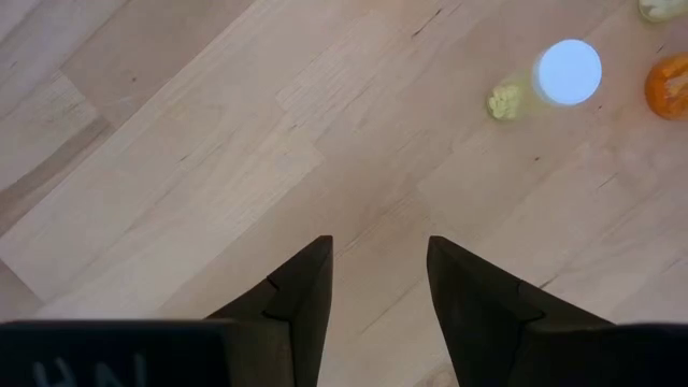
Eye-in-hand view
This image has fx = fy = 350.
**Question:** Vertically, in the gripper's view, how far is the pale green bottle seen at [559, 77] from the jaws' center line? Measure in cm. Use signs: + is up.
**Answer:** 5.3

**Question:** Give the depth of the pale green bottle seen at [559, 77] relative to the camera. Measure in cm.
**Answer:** 14.3

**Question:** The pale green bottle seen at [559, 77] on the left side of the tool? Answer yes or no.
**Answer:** No

